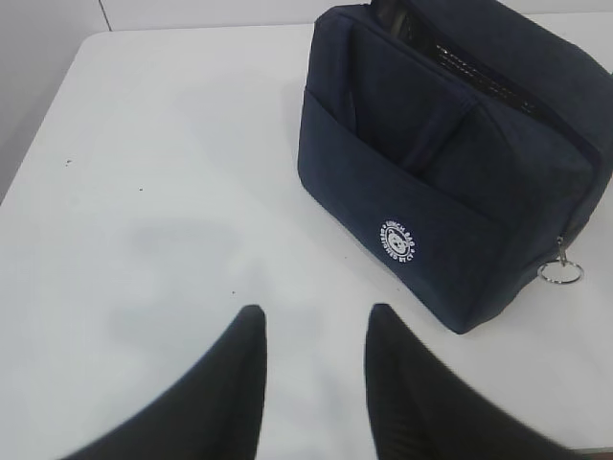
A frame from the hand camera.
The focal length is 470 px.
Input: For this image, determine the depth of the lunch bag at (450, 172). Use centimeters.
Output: 30.7 centimeters.
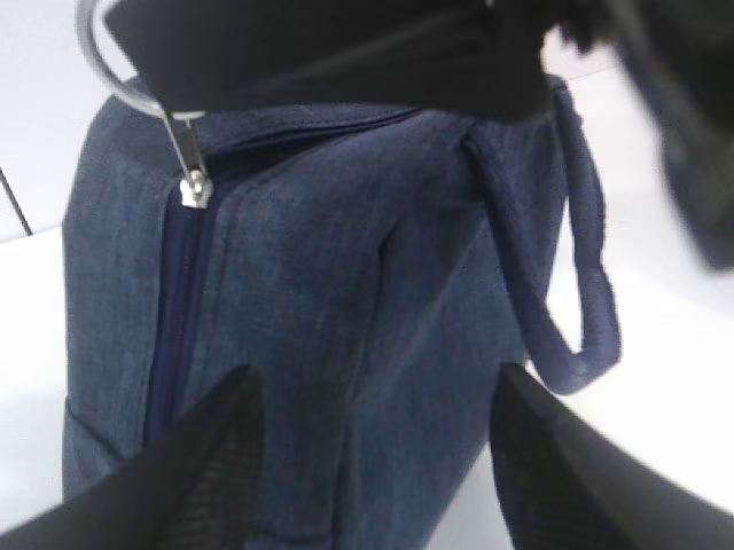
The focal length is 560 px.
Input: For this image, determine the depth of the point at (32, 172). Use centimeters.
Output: 43.3 centimeters.
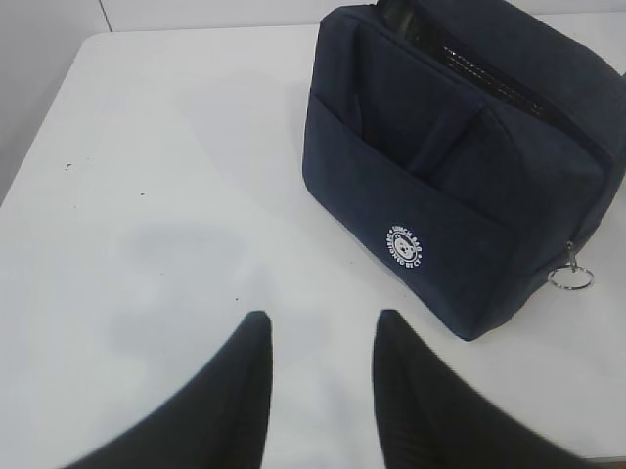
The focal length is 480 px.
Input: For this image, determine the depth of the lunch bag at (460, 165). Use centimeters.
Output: 30.2 centimeters.
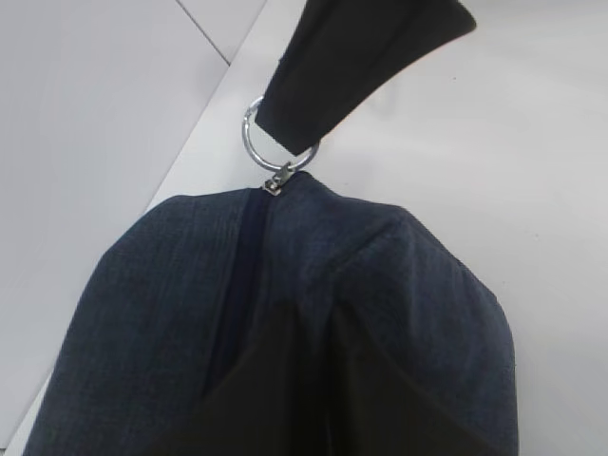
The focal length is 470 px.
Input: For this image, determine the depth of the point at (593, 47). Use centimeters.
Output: 33.0 centimeters.
